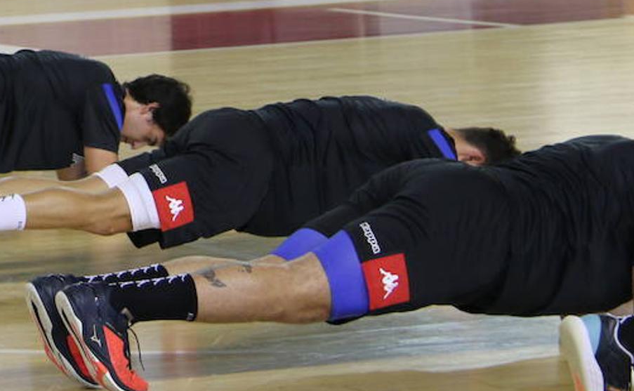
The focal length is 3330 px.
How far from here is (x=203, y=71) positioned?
19412 millimetres

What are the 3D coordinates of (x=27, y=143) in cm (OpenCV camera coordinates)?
(-99, -18, 1140)

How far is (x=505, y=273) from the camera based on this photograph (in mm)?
7407

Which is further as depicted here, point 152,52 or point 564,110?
point 152,52

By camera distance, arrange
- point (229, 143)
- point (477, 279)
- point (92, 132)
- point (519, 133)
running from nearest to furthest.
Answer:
1. point (477, 279)
2. point (229, 143)
3. point (92, 132)
4. point (519, 133)

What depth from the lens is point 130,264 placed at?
35.0ft

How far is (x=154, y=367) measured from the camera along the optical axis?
7968 millimetres

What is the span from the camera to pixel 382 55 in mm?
20154

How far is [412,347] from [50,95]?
3.35 m

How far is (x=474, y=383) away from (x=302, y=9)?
1901cm

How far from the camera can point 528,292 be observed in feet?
24.6

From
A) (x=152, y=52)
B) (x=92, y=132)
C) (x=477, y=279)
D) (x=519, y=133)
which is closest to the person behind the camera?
(x=477, y=279)

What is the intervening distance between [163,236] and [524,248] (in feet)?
7.58

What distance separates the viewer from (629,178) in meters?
7.52

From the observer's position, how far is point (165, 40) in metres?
22.7

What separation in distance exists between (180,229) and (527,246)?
224 centimetres

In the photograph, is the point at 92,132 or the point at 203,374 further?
the point at 92,132

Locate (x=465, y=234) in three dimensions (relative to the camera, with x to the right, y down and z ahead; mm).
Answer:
(323, 86, 7271)

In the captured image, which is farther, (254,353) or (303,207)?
(303,207)

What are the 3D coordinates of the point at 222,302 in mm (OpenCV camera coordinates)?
(-204, 230, 7174)

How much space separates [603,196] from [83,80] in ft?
13.4

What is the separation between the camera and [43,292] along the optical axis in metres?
7.31

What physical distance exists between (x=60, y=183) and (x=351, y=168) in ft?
3.08
